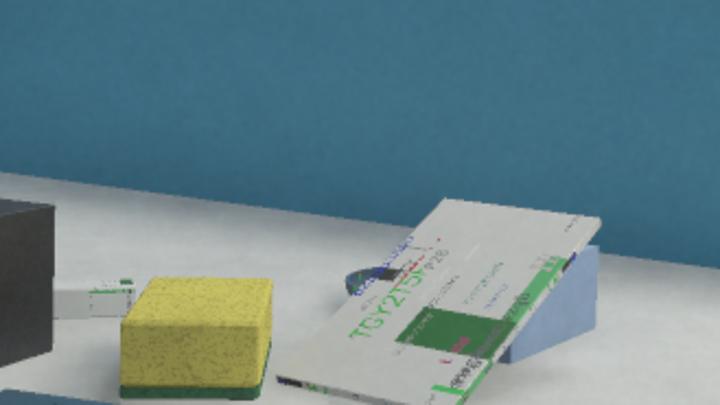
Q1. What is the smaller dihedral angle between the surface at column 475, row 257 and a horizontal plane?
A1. 26°.

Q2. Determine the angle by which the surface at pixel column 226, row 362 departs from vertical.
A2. 0°.

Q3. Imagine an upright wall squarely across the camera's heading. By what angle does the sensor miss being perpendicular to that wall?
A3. 81°.

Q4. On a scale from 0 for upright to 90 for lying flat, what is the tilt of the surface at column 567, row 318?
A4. 0°.

